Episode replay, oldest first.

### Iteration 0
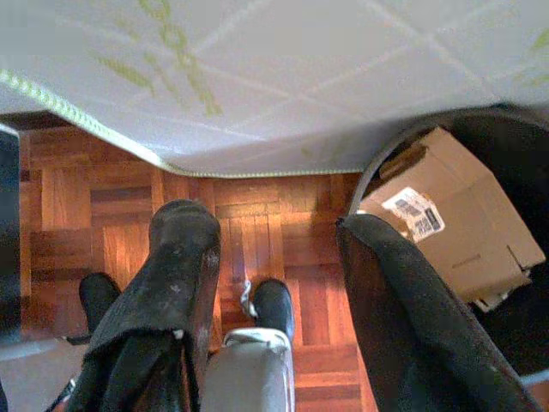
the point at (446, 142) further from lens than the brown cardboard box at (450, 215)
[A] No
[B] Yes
A

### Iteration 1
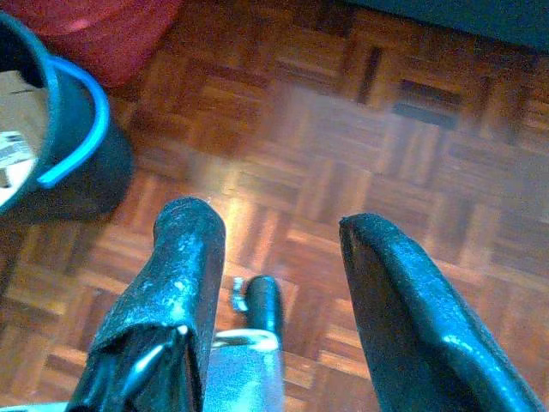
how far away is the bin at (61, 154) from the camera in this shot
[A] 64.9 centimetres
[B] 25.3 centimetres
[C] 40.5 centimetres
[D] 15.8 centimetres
C
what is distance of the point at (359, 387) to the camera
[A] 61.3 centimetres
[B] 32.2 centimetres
A
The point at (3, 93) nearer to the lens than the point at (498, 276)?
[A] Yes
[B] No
A
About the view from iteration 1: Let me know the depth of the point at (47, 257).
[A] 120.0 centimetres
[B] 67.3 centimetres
B
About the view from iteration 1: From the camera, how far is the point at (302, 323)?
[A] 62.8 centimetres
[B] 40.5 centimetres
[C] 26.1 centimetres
A
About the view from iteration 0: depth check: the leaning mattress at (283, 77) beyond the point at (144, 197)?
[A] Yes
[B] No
B
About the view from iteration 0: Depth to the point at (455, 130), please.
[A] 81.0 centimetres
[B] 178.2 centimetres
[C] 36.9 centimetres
C
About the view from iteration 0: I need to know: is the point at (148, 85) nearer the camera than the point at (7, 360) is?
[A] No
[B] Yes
B
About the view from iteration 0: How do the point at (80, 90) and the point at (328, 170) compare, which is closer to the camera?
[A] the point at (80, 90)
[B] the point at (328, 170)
A
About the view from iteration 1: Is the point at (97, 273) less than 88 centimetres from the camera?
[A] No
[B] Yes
B
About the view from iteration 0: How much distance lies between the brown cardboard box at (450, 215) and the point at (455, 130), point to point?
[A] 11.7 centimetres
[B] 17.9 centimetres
A
